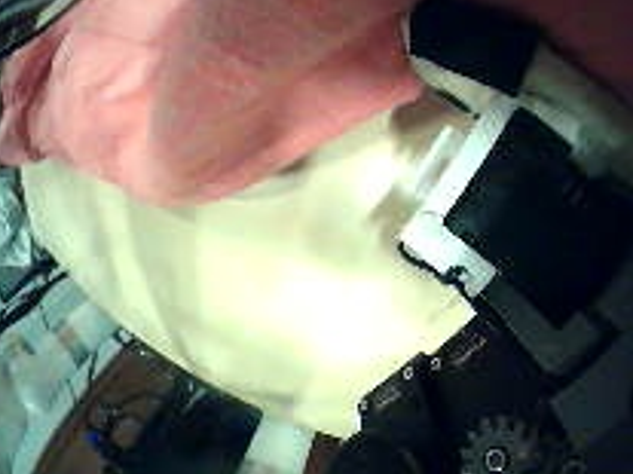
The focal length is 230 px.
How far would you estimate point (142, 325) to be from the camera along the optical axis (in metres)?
0.296

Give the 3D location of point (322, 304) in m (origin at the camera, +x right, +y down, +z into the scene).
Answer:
(0.004, 0.050, 0.167)

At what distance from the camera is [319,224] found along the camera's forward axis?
14.1 centimetres

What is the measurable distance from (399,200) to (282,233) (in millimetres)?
76

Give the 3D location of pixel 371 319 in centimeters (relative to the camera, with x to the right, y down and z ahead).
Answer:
(4.0, 6.1, 16.1)

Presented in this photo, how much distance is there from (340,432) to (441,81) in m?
0.411

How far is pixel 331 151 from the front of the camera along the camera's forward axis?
0.120 metres

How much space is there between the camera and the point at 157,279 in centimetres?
22.2

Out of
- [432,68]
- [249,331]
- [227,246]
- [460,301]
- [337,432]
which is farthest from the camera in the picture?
[337,432]

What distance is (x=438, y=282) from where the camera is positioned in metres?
0.133

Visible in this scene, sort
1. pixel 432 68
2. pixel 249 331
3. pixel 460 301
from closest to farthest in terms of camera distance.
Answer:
pixel 432 68
pixel 460 301
pixel 249 331

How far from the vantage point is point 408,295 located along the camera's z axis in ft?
0.470

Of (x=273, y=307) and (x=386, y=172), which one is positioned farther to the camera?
(x=273, y=307)

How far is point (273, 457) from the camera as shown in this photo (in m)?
0.245

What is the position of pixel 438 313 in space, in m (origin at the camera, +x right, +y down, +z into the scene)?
(0.085, 0.053, 0.142)

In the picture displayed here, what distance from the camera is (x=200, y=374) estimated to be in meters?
0.305

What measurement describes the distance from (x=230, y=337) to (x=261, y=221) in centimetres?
14.8

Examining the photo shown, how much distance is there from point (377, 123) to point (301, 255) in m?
0.093

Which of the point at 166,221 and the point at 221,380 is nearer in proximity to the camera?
the point at 166,221

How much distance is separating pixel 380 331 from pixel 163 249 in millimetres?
206

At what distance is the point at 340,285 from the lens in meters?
0.155

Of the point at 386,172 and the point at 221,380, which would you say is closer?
the point at 386,172

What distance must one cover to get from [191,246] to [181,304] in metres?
0.088
